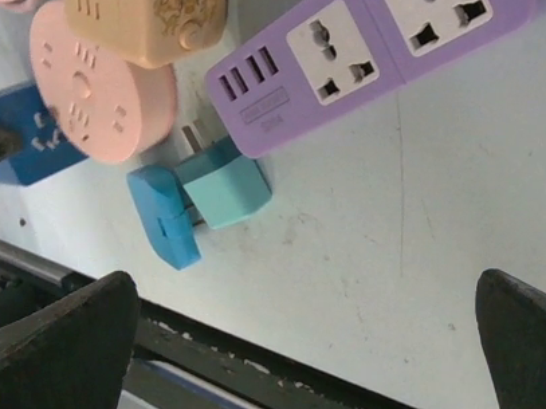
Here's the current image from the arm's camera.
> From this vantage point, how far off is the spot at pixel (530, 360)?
10.8 centimeters
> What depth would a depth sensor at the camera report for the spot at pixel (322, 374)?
38.9 centimeters
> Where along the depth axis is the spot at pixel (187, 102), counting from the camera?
34.5 centimeters
